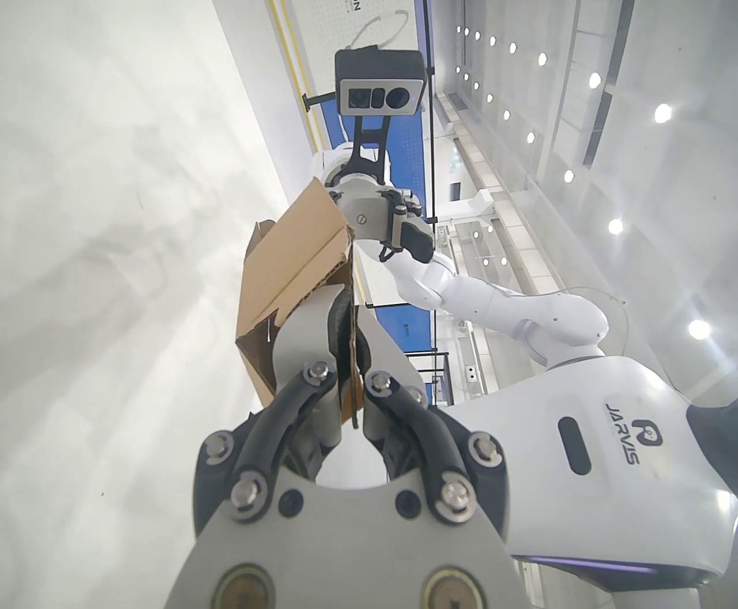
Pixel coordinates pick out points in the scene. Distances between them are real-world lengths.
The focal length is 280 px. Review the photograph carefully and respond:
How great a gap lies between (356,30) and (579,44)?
139.53 inches

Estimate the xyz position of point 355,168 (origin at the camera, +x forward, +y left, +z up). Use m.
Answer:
(0.286, -0.003, 0.147)

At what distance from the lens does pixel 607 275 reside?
3.663 m

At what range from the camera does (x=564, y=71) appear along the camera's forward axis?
11.989ft

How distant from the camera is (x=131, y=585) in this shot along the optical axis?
209 millimetres

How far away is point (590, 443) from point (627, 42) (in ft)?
16.199

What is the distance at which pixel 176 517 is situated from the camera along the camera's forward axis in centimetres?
27.1

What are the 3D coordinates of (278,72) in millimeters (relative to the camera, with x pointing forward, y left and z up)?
(2049, 580, 1834)

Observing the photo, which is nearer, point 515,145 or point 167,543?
point 167,543

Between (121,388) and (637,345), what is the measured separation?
494.3 cm

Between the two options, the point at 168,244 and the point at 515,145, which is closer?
the point at 168,244

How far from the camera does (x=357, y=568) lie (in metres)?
0.047

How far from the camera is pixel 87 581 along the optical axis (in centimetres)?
17.5

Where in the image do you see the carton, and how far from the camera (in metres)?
[294,259], 0.132 metres

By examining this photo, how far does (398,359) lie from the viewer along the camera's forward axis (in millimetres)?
102

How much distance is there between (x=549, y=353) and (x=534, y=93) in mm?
5953

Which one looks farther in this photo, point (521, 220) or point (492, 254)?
point (492, 254)

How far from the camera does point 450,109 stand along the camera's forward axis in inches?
239.40
